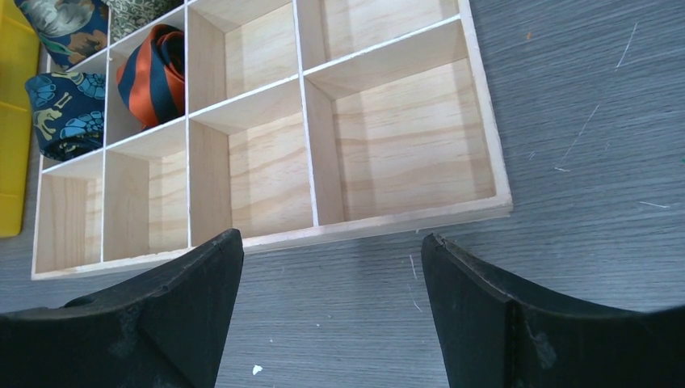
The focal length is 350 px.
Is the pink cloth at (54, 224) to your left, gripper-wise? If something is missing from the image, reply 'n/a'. n/a
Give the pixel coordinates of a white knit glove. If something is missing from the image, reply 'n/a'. n/a
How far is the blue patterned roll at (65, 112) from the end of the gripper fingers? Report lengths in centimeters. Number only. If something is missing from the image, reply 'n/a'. 33.0
